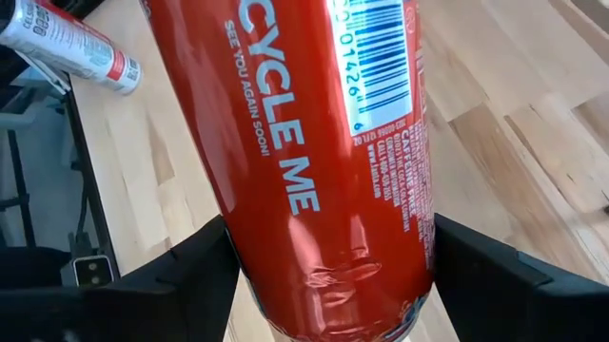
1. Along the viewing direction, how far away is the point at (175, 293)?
I'd estimate 6.0 cm.
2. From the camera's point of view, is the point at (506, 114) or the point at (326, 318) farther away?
The point at (506, 114) is further.
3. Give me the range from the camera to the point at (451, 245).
Looks like 8.6 cm.
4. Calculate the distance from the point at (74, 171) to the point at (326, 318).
It comes to 214.2 cm.
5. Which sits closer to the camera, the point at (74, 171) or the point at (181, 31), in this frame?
The point at (181, 31) is in front.
